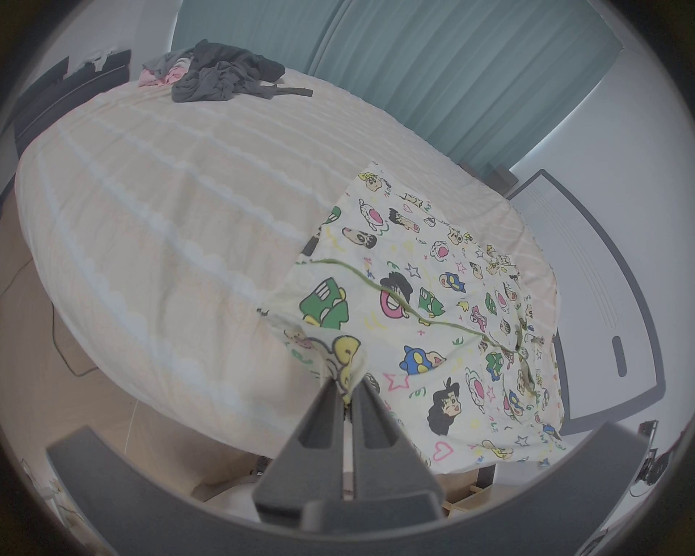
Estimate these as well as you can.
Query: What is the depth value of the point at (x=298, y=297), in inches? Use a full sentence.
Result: The depth of the point at (x=298, y=297) is 6 inches.
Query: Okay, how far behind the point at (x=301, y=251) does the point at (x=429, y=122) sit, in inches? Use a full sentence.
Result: The camera's distance to the point at (x=429, y=122) is greater than its distance to the point at (x=301, y=251) by 35 inches.
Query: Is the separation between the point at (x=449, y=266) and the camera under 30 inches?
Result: yes
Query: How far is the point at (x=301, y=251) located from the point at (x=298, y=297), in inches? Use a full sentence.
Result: The point at (x=298, y=297) lies at a distance from the point at (x=301, y=251) of about 2 inches.
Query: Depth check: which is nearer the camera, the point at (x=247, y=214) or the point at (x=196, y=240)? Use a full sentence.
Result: In this photo, of the point at (x=247, y=214) and the point at (x=196, y=240), the one closer to the camera is the point at (x=196, y=240).
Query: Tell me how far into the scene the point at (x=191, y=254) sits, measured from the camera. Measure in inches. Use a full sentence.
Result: The camera depth at the point at (x=191, y=254) is 5 inches.
